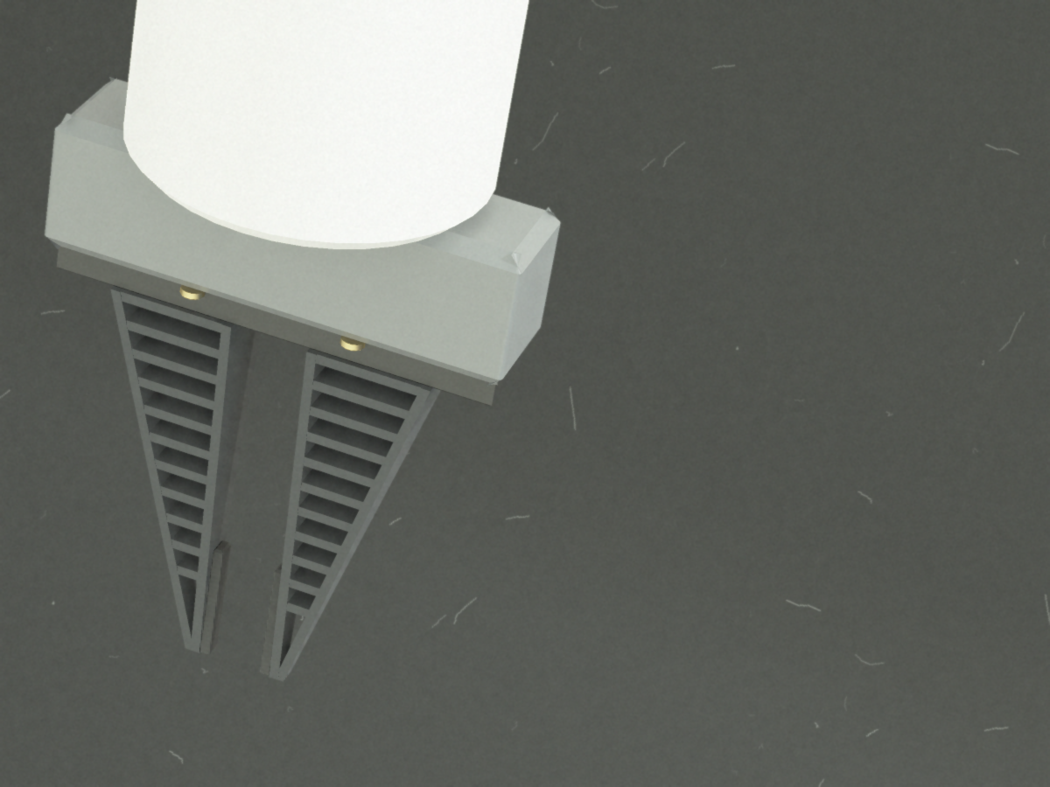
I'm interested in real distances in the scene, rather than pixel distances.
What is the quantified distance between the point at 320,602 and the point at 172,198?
105 millimetres

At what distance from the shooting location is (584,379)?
5.592ft

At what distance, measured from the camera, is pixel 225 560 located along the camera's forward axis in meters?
0.681

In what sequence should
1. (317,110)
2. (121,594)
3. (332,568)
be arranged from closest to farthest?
(317,110) → (332,568) → (121,594)

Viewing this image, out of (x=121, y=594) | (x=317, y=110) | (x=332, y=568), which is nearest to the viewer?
(x=317, y=110)

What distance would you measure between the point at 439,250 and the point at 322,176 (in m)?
0.034

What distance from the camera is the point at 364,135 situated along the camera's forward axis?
58.9 centimetres

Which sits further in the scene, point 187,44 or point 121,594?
point 121,594

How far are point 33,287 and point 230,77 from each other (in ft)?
3.771

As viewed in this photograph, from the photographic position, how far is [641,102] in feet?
5.697

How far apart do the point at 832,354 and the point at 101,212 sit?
3.600 ft

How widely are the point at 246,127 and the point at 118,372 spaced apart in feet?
3.707

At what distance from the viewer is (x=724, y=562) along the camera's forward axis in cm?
168.3

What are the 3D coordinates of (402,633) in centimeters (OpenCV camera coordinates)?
(-6.3, 12.3, 167.6)

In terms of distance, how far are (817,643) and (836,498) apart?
0.076 meters

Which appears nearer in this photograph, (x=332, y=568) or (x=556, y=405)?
(x=332, y=568)

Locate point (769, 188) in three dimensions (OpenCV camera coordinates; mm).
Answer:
(129, -108, 1726)

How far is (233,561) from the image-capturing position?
1685 mm

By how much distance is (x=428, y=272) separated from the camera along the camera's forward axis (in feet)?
2.030

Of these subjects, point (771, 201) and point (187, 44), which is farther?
point (771, 201)

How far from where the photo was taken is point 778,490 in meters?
1.691

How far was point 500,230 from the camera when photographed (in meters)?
0.620

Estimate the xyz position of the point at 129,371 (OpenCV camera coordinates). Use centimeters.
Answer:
(-8.0, -0.4, 65.7)
